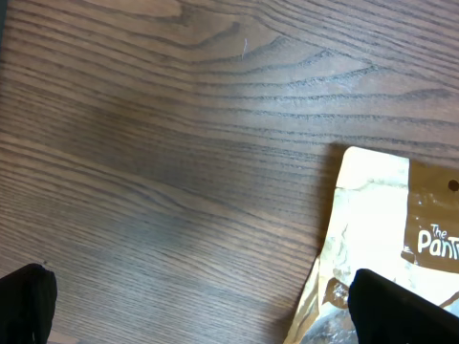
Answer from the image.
What's the straight-line gap from fingertip to the packet at pixel (415, 230)?
=> 165 millimetres
